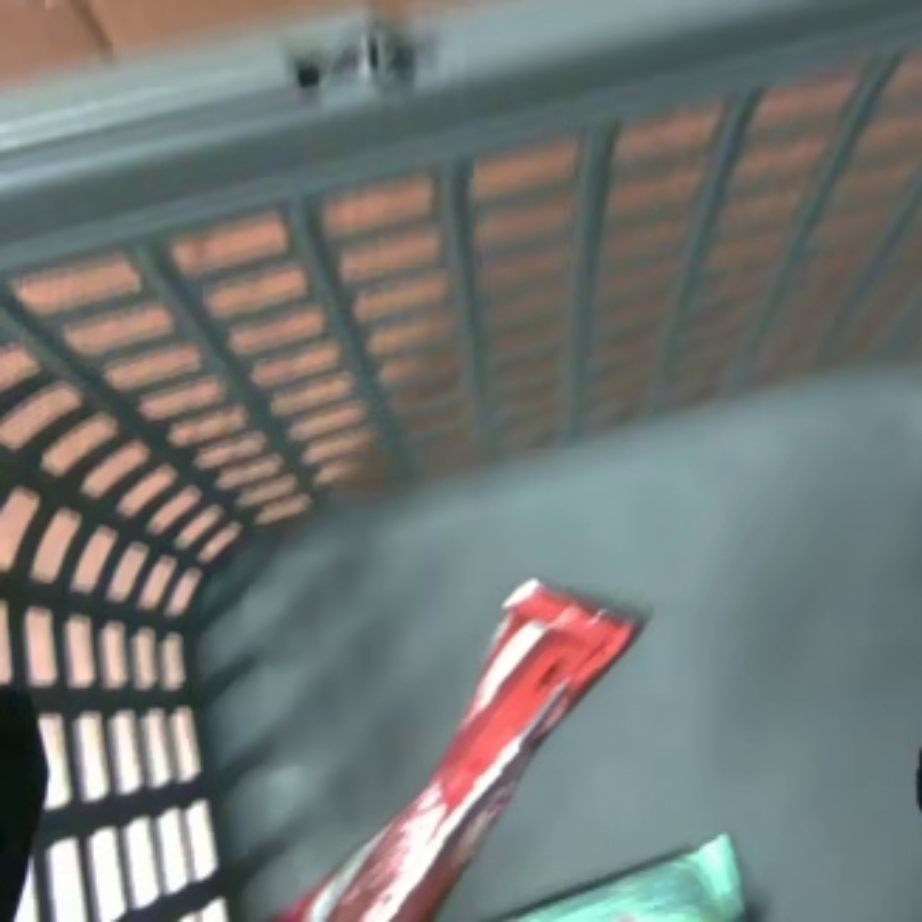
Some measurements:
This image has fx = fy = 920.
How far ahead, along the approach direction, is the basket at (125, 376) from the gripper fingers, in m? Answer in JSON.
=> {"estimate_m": 0.164}
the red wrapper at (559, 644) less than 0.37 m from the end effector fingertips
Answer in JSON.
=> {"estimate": true}
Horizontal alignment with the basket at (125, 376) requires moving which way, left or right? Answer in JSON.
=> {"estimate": "left"}
